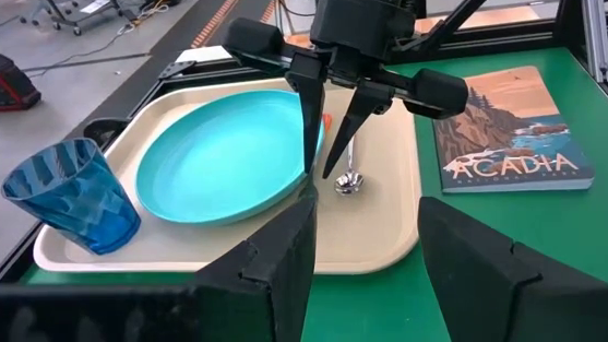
tool tip to the plate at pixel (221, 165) along axis: 35 centimetres
TCP approach offset of the tray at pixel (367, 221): 24 centimetres
the spoon from gripper fingertips: 30 centimetres
L/R of the plate w.r.t. gripper: left
vertical aim offset for the tray, gripper frame: 15 centimetres down
